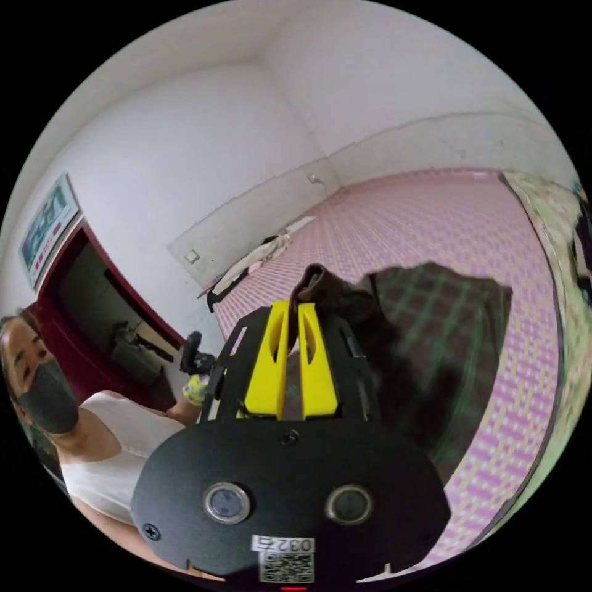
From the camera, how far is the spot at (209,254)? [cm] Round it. 134 centimeters
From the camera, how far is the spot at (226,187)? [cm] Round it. 124 centimeters
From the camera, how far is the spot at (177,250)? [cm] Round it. 120 centimeters
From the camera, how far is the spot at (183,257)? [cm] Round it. 124 centimeters
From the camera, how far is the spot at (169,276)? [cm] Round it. 121 centimeters
